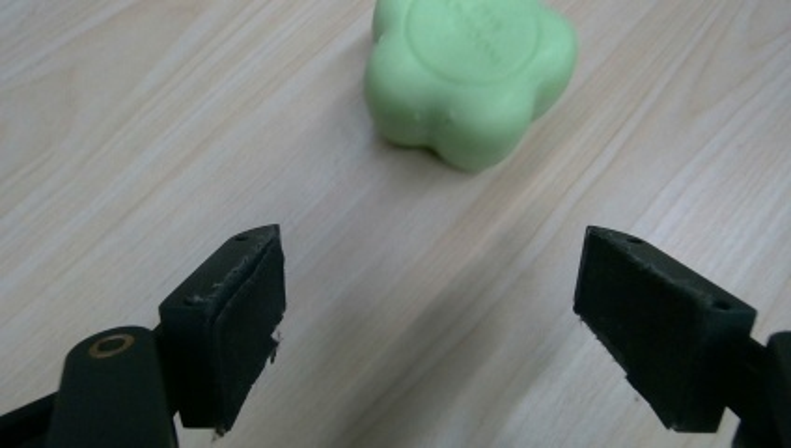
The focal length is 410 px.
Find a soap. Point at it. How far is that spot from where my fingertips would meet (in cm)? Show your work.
Where the fingertips would meet: at (430, 251), depth ≈ 11.4 cm
Soap: at (467, 79), depth ≈ 11.1 cm
Forward = object depth - fingertip depth = 11.1 - 11.4 = -0.3 cm
Right of the fingertips ≈ 1.0 cm
Down from the fingertips ≈ -4.7 cm
Straight-line distance = sqrt(forward^2 + right^2 + down^2) = sqrt((-0.3)^2 + 1.0^2 + (-4.7)^2) = 4.8 cm
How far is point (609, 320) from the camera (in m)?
0.085
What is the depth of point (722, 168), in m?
0.142
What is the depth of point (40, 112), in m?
0.149
